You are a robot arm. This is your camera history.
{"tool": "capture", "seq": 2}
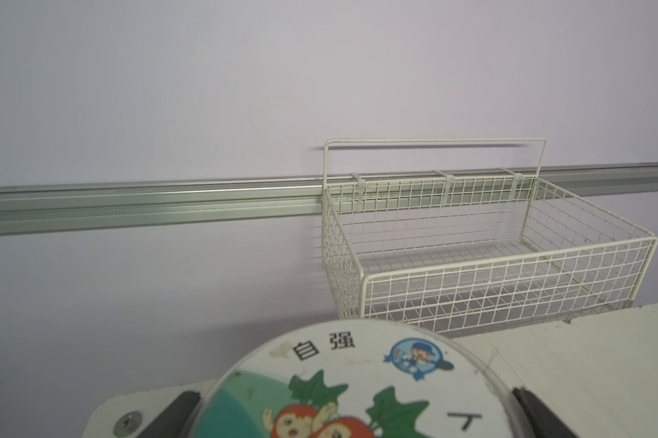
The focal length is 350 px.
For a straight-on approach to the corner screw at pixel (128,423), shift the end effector 115 mm to the left and 77 mm down.
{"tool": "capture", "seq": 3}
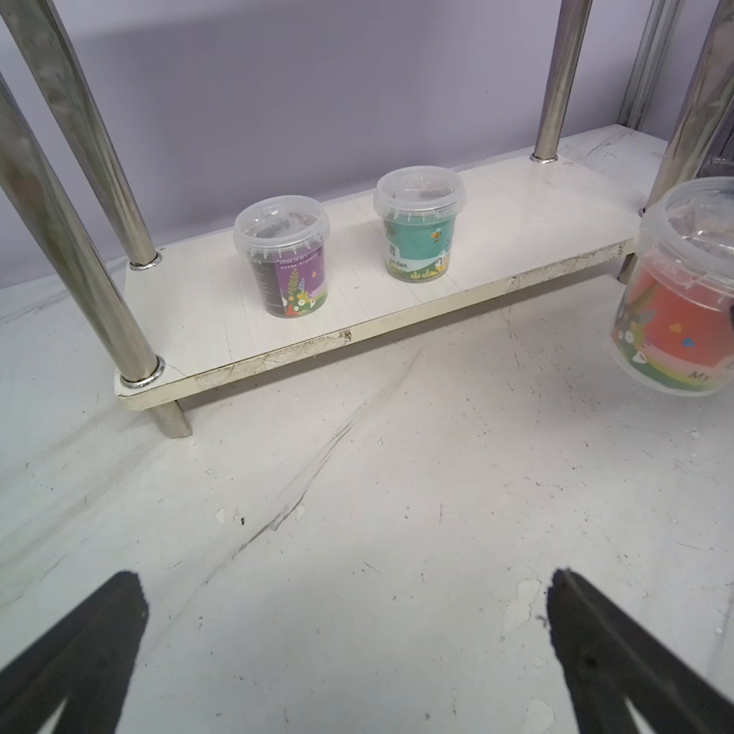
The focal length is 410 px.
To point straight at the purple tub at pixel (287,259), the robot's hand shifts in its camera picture up.
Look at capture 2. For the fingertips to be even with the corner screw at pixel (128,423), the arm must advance 48 mm.
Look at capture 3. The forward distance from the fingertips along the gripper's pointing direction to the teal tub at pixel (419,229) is 251 mm.
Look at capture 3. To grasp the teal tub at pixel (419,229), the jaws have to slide right.
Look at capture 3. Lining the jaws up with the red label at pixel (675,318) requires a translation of 132 mm to the right and 27 mm up.
